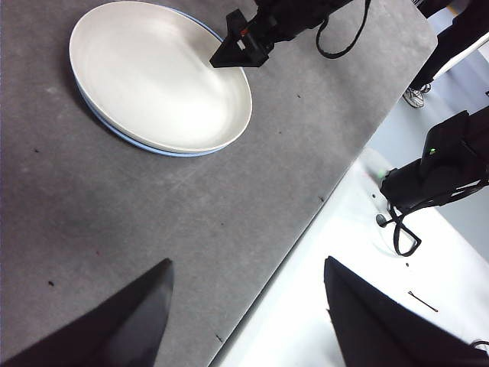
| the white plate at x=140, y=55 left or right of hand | left |
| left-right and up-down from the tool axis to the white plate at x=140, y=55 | left: 13.1 centimeters, up: 6.9 centimeters |
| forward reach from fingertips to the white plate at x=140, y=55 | 33.3 centimeters |
